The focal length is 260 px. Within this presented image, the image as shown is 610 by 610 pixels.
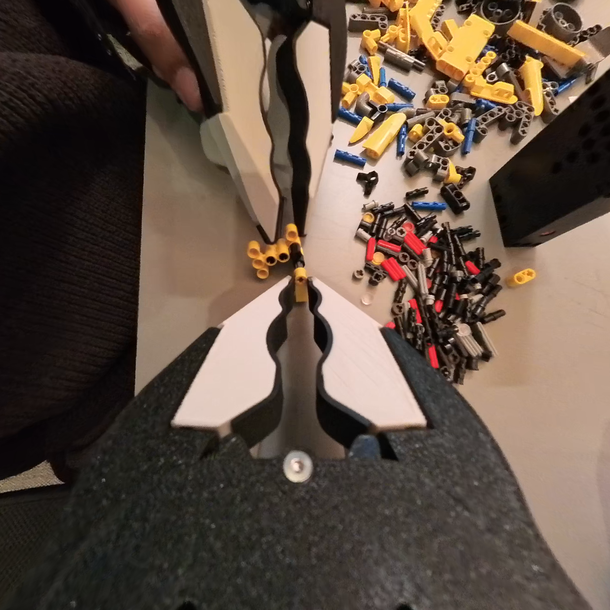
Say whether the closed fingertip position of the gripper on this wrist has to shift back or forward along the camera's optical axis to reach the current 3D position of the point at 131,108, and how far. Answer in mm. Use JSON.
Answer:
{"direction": "forward", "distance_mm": 33}

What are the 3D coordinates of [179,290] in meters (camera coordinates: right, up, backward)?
(-0.080, 0.009, -0.165)

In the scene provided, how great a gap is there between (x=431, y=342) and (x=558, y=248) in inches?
4.94

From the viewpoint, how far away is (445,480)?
54 mm

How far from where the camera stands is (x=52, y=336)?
0.502 ft

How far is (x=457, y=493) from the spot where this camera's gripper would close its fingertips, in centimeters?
11.8

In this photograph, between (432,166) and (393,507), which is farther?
(432,166)

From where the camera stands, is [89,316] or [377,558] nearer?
[377,558]

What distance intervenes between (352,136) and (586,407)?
24.0 centimetres

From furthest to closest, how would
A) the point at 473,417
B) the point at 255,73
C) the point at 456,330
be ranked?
the point at 456,330, the point at 255,73, the point at 473,417

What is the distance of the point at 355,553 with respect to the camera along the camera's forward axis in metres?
0.04

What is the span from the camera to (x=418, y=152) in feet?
0.61

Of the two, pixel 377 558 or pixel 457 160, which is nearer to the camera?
pixel 377 558

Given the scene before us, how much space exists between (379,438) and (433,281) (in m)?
0.14

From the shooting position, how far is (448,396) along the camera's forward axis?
0.07 meters

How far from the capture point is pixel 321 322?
0.10 meters

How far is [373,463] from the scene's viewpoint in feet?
0.17

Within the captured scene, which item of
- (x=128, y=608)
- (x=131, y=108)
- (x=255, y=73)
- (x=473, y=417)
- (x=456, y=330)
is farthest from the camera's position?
(x=131, y=108)

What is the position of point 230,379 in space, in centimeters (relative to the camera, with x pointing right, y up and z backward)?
(-2.2, -2.2, -7.6)

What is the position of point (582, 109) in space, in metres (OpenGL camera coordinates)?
(0.143, 0.101, -0.132)

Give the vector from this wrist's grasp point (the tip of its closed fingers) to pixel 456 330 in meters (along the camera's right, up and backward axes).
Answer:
(0.095, -0.030, -0.008)

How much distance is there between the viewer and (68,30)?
0.17 m

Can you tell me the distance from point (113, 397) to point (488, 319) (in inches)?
11.18

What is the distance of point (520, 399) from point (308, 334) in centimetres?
14.0

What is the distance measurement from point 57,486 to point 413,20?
0.47 m

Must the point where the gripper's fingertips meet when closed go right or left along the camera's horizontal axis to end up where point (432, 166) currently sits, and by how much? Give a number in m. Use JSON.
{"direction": "right", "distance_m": 0.095}

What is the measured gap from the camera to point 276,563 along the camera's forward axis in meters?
0.04
